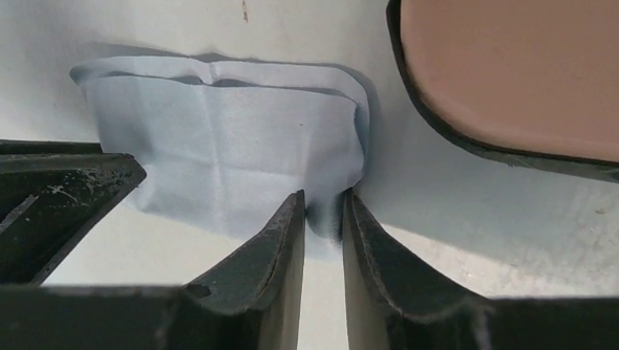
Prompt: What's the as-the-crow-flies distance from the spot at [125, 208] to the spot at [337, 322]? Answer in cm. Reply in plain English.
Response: It's about 11.8 cm.

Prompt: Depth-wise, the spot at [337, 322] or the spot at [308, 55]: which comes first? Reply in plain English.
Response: The spot at [308, 55] is in front.

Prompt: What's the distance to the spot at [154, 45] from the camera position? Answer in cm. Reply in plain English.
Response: I'd say 16.7 cm.

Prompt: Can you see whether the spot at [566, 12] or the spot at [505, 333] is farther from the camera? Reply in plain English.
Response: It's the spot at [566, 12].

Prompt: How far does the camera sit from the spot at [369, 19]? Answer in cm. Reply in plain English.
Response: Maybe 12.1 cm.

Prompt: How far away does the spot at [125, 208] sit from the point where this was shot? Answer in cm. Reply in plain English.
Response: The depth is 22.6 cm.

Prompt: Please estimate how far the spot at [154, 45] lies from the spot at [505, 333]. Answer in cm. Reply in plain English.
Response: Roughly 16.4 cm.

